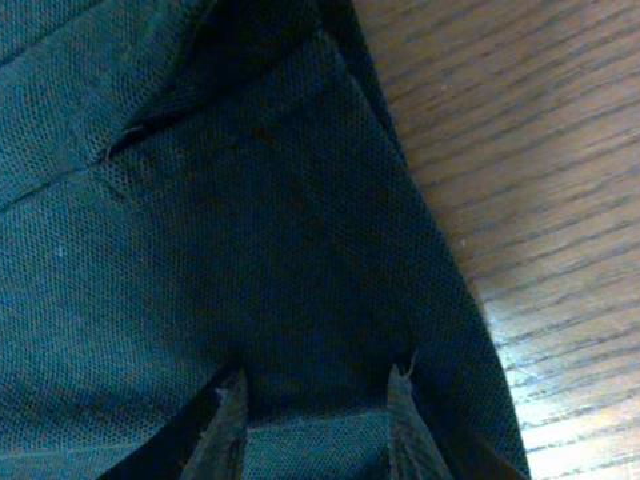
The camera's distance to the spot at column 255, row 107 comes out to 8 centimeters.
The estimated depth of the spot at column 342, row 74 from the camera is 8 centimeters.
The spot at column 608, row 348 is at a depth of 9 centimeters.
The estimated depth of the spot at column 634, row 26 from the camera is 7 centimeters.
The spot at column 342, row 74 and the spot at column 146, row 296 sit about 6 centimeters from each other.
Between the spot at column 634, row 26 and the spot at column 255, row 107, the distance is 7 centimeters.
The camera sees the spot at column 146, row 296 at a depth of 9 centimeters.
